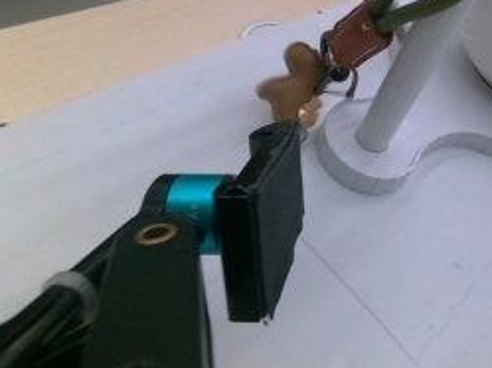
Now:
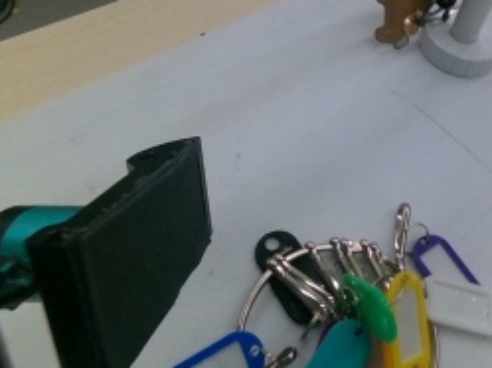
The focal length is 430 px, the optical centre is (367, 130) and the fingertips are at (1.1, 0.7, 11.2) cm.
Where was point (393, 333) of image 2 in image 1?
out of view
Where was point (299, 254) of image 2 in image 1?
out of view
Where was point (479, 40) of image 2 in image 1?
[390, 148]
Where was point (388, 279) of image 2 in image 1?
out of view
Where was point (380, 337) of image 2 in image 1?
out of view
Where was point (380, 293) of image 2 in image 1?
out of view
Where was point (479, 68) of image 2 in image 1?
[388, 184]
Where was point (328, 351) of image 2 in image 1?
out of view
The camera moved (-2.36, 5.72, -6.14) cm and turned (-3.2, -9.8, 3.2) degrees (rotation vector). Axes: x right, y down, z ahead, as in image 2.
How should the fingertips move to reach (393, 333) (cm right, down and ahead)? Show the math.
In image 1: out of view, so can't triangulate
Depth by eye ~ 16.4 cm
Right of the camera = (x - centre x) * depth / focal length = (393 - 367) * 16.4 / 430 = 1.0 cm
Down from the camera = (y - centre y) * depth / focal length = (333 - 130) * 16.4 / 430 = 7.7 cm
Offset = (right, down, depth) - fingertips = (1.0, 7.7, 16.4) - (1.1, 0.7, 11.2) = (-0.1, 7.0, 5.2) cm
Between the fingers? no
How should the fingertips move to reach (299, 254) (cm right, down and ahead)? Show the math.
In image 1: out of view, so can't triangulate
Depth by eye ~ 19.9 cm
Right of the camera = (x - centre x) * depth / focal length = (299 - 367) * 19.9 / 430 = -3.1 cm
Down from the camera = (y - centre y) * depth / focal length = (254 - 130) * 19.9 / 430 = 5.7 cm
Offset = (right, down, depth) - fingertips = (-3.1, 5.7, 19.9) - (1.1, 0.7, 11.2) = (-4.2, 5.0, 8.7) cm
Between the fingers? no
